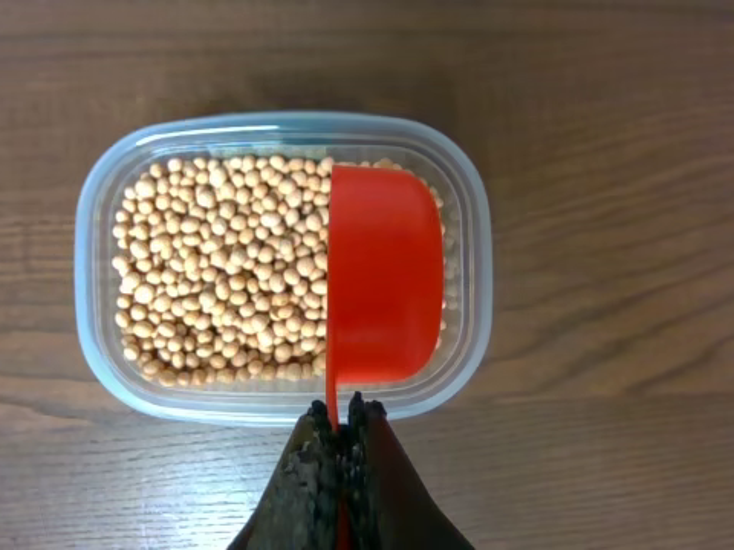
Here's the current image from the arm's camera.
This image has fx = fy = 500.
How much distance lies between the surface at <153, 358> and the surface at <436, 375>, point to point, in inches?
4.5 in
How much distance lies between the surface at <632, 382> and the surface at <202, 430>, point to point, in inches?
9.0 in
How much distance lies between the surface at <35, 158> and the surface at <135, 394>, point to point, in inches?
6.1 in
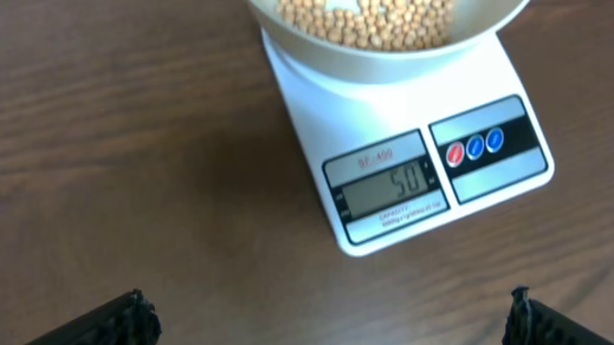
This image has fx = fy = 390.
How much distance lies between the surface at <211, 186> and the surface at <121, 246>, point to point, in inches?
2.6 in
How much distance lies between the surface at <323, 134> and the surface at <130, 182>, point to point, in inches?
5.1 in
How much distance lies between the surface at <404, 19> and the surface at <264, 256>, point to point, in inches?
6.7 in
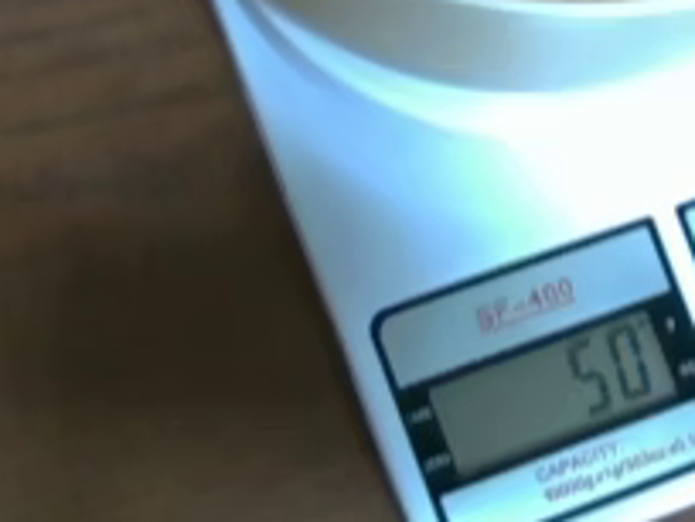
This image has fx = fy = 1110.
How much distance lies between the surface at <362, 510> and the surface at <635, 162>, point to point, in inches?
3.9 in
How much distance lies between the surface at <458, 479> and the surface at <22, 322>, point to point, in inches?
4.2 in
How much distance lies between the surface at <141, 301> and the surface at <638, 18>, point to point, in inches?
5.3 in
